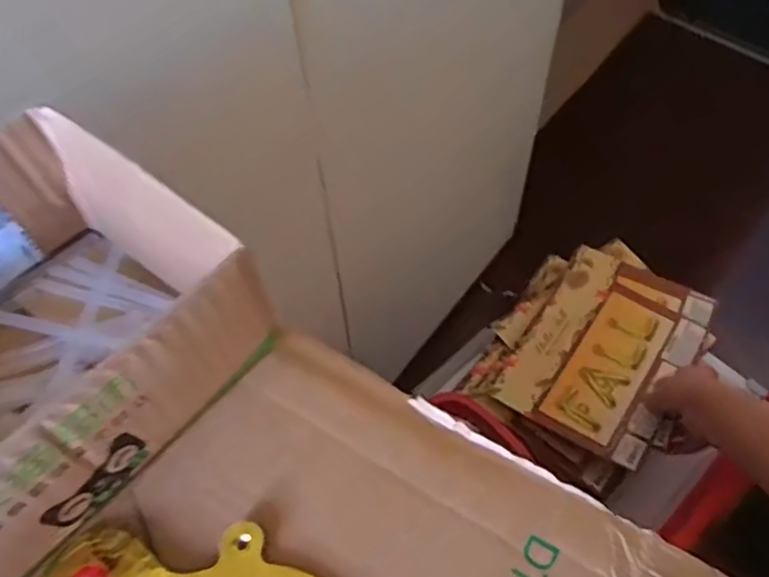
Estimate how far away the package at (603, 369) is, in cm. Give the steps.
Opposite edges: (630, 251), (530, 419)
Real size ≈ 21.0 cm
Size in the image = √((630 - 530)² + (419 - 251)²) = 196 px
Focal length ≈ 670 px
Distance = focal length × real size / size in the image = 670 × 21.0 / 196 = 71.8 cm
